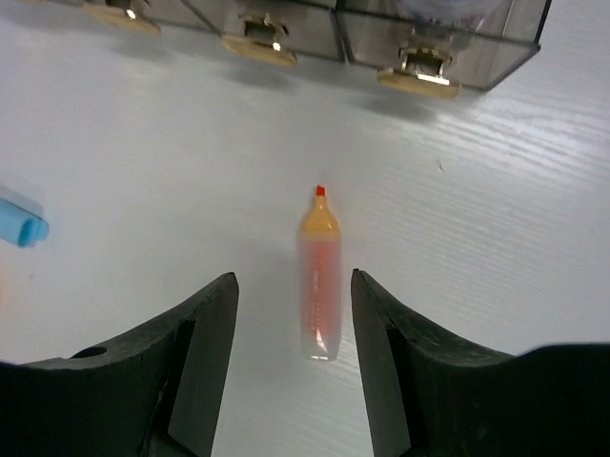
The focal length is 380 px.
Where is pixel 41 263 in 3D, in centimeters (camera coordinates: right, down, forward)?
(-18.9, 2.3, 26.5)

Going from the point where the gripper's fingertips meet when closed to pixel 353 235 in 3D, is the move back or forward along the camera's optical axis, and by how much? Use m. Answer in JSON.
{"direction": "forward", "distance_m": 0.076}

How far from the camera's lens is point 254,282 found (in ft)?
0.784

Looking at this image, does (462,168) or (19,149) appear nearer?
(462,168)

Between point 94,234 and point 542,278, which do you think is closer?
point 542,278

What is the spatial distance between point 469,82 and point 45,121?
0.874 ft

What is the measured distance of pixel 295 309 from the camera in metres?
0.236

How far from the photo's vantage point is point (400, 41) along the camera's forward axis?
163 millimetres

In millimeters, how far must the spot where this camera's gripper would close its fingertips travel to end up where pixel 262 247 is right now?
90

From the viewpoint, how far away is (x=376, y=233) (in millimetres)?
222

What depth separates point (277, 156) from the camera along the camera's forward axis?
0.228 m

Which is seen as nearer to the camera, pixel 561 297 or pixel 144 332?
pixel 144 332

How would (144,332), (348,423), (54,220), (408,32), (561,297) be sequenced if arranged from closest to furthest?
(144,332), (408,32), (561,297), (348,423), (54,220)

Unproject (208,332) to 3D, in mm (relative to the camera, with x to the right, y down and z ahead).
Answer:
(-27, 28, 105)

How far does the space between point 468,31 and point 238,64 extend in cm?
13.4

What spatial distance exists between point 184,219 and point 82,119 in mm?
97

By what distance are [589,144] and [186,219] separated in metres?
0.235

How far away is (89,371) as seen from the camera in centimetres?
5.1

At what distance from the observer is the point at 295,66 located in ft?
0.721

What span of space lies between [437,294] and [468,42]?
0.134 metres

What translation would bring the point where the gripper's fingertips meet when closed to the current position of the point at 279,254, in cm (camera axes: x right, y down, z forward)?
(-1.2, -0.5, 8.5)

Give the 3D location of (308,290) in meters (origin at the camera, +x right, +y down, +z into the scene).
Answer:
(0.001, 0.035, 0.224)

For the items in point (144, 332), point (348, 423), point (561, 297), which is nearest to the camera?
point (144, 332)

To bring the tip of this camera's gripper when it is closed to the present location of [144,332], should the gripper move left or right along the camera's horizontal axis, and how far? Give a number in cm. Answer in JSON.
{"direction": "left", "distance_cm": 3.3}

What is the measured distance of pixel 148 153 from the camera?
0.242 metres

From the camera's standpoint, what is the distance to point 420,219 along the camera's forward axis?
0.217 meters

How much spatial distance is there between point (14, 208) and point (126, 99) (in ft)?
0.356
